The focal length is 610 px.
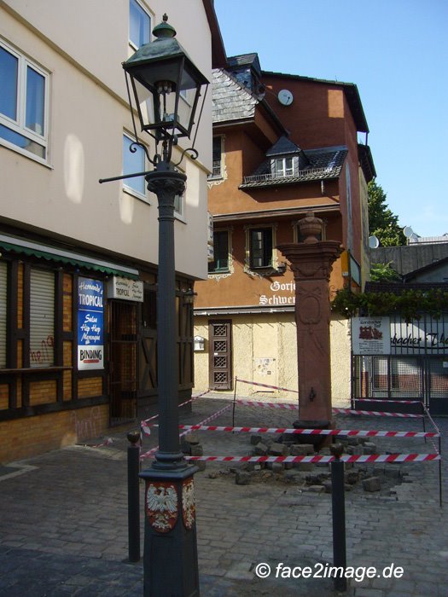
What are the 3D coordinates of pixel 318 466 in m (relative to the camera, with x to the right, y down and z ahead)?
(1.52, 2.70, 9.78)

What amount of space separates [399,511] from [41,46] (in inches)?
351

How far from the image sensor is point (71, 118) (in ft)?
35.9

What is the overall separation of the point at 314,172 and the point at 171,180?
18825mm

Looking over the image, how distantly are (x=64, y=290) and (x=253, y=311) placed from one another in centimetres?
1265

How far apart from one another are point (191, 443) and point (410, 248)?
134ft

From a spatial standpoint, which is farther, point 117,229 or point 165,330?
point 117,229

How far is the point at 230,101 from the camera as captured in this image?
23.7 metres

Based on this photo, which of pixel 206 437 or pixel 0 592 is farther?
pixel 206 437

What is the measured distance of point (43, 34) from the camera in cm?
1002

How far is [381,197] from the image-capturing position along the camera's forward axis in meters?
47.4

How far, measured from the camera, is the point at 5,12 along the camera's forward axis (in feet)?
30.1

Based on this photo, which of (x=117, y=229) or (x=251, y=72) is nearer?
(x=117, y=229)

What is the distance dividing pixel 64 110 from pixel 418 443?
29.6 feet

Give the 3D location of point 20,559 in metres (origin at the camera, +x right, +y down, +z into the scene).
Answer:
(-1.80, 2.31, 5.36)

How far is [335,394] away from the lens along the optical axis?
21797mm

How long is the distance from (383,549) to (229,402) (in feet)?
47.0

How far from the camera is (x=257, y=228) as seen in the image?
23672mm

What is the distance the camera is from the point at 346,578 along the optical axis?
478 centimetres

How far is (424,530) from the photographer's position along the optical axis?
20.6 ft

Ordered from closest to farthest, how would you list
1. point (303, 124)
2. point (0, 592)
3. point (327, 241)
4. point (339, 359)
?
point (0, 592) → point (327, 241) → point (339, 359) → point (303, 124)

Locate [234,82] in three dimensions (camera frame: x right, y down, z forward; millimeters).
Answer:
(403, -8510, 23938)

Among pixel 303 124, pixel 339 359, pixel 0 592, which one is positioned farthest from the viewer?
pixel 303 124
